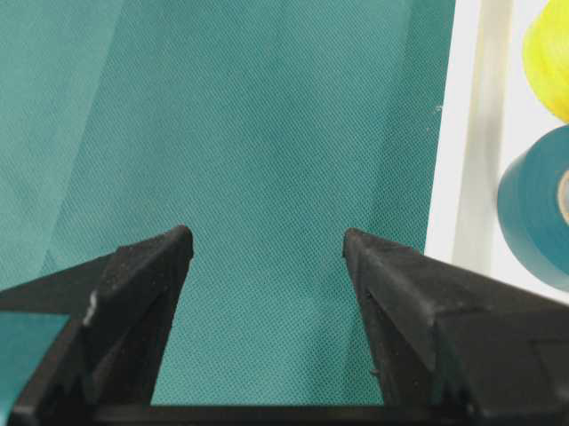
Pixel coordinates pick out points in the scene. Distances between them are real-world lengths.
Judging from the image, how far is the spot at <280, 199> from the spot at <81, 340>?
about 172 millimetres
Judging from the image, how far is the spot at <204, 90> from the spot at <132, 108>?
about 34 millimetres
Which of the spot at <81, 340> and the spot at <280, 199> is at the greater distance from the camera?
the spot at <280, 199>
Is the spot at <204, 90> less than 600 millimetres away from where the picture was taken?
yes
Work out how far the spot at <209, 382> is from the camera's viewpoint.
about 227 millimetres
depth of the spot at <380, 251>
about 128 millimetres
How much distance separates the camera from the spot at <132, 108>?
about 257 millimetres
